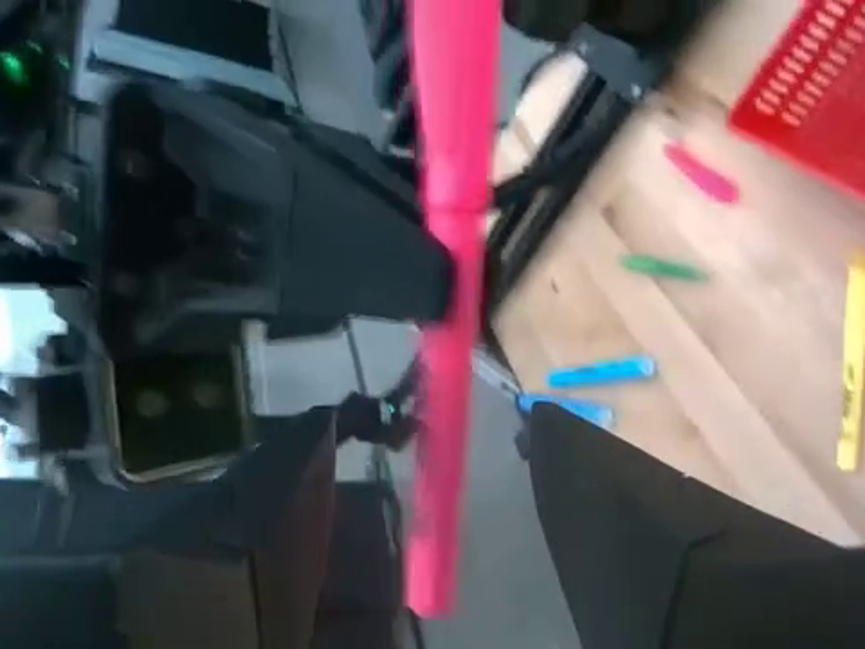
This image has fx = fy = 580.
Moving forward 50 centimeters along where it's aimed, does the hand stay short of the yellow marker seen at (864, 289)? No
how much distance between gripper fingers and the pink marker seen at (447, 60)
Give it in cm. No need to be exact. 6 centimeters
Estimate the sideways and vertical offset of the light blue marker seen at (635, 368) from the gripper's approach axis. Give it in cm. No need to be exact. 21 centimeters to the right and 15 centimeters down
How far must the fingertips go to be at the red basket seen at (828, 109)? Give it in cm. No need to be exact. 44 centimeters
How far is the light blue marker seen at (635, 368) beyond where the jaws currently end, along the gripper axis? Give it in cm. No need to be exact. 37 centimeters
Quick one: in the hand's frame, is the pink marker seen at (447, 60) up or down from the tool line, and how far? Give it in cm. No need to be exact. 6 centimeters up
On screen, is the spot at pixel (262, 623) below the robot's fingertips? Yes
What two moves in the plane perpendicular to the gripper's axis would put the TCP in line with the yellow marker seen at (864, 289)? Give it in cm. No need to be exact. 29 centimeters to the right and 5 centimeters down
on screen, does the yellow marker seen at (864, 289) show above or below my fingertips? Above
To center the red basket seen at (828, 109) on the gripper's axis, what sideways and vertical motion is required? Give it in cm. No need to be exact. 30 centimeters to the right and 6 centimeters up
